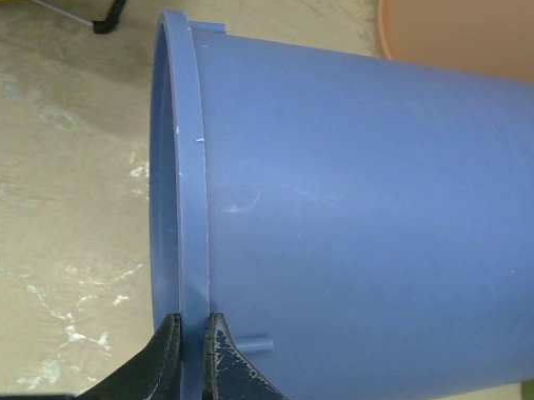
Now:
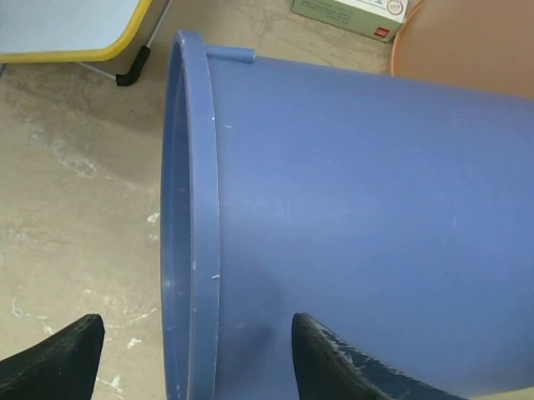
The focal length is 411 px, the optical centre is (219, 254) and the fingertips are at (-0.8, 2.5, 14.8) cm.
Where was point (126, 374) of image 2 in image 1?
[114, 331]
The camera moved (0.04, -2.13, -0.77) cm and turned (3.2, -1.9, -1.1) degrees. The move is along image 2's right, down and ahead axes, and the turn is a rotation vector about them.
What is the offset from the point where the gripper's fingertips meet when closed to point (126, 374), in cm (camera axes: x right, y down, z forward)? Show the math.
Same point in image 1: (114, 331)
Lens distortion: small
Without the rotation = (114, 331) rotated by (-3.2, 1.9, 1.1) degrees = (126, 352)
Shift in y = 352 - 374 = -22 px
Pixels from centre = 352 - 254 = 98 px
Depth = (focal length * move down - pixels from centre * move ahead) / shift = (411 * (-2.13) - 98 * (-0.77)) / (-22) = (-875.43 - (-75.46)) / (-22) = -799.97 / (-22) = 36.4 cm
Right of the camera = (x - centre x) * depth / focal length = (126 - 219) * 36.4 / 411 = -8.2 cm
Down from the camera = (y - centre y) * depth / focal length = (374 - 254) * 36.4 / 411 = 10.6 cm
From the fingertips = (right, down, depth) - fingertips = (-8.2, 10.6, 36.4) - (-0.8, 2.5, 14.8) = (-7.4, 8.1, 21.6) cm
Between the fingers? no
